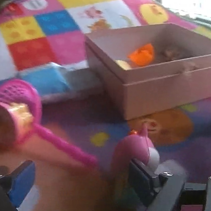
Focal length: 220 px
Q1. Give me the range from the camera to pixel (114,9).
A1. 64.0 centimeters.

Q2. Tell me the distance between the camera and pixel (200,156).
A2. 21.9 centimeters.

Q3. Length of the straight line joining pixel (65,85) and pixel (49,109)?
A3. 4.4 centimeters.

Q4. Looking at this photo, what's the depth of pixel (86,115)?
A4. 29.7 centimeters.

Q5. Let me check the distance from pixel (179,130) to pixel (86,115).
A5. 12.4 centimeters.

